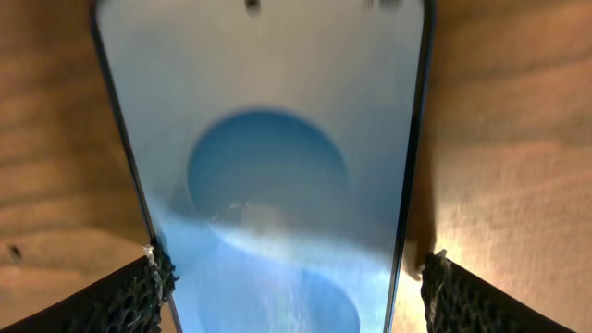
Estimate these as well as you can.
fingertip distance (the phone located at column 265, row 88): 2.3in
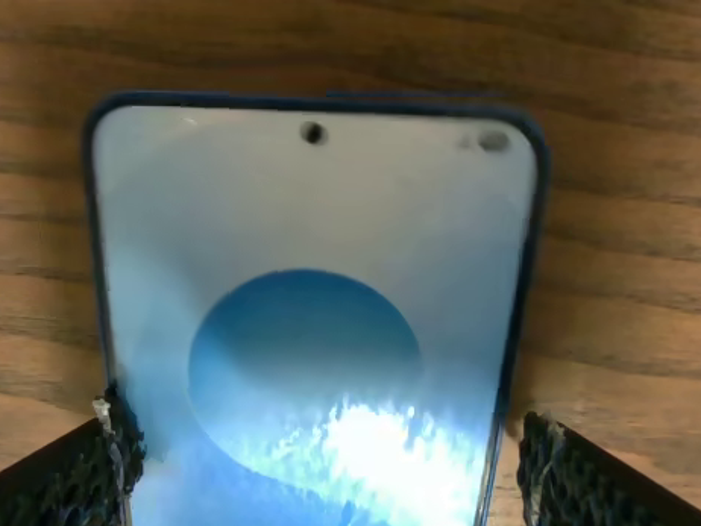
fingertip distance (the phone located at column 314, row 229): 1.7in
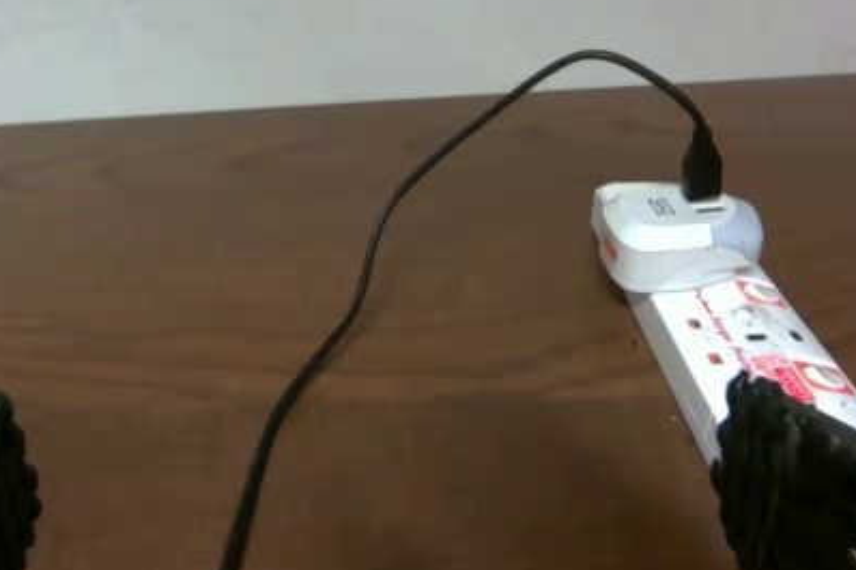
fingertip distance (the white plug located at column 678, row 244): 10.5in
